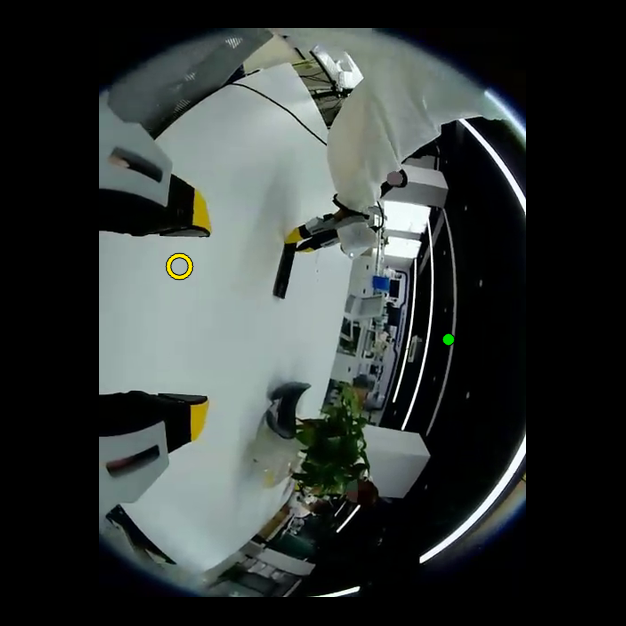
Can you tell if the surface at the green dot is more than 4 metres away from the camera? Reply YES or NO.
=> NO
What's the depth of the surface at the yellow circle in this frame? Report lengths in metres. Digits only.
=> 0.203
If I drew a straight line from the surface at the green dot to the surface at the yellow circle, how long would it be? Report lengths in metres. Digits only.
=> 3.936
